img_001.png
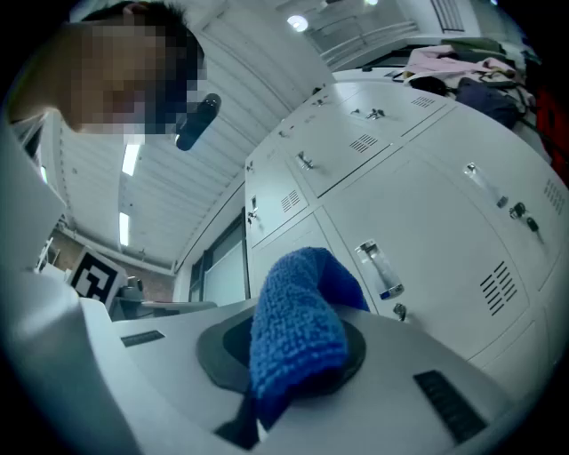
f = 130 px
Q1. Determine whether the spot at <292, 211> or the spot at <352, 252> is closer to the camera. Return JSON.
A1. {"estimate": "spot at <352, 252>"}

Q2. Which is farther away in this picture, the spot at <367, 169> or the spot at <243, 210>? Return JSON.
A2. {"estimate": "spot at <243, 210>"}

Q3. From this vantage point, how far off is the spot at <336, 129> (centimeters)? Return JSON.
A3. {"estimate_cm": 43.8}

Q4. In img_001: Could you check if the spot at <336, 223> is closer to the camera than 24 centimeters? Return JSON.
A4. {"estimate": false}

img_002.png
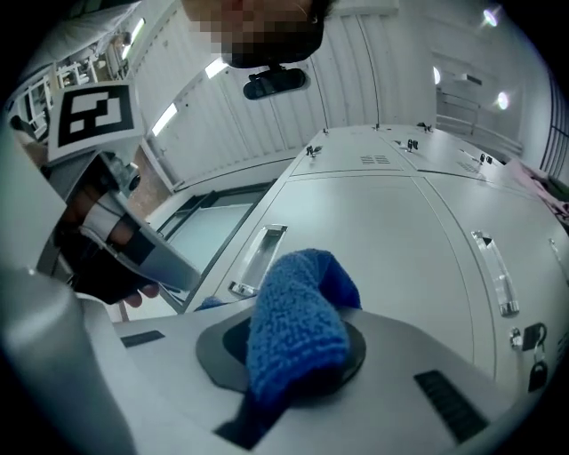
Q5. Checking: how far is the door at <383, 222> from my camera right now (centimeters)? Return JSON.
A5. {"estimate_cm": 14.5}

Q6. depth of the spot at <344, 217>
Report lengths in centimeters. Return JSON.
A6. {"estimate_cm": 17.1}

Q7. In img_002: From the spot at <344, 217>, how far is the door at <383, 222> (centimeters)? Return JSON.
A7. {"estimate_cm": 5.0}

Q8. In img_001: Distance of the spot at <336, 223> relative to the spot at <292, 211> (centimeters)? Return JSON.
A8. {"estimate_cm": 15.3}

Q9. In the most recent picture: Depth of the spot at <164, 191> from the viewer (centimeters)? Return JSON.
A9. {"estimate_cm": 304.0}

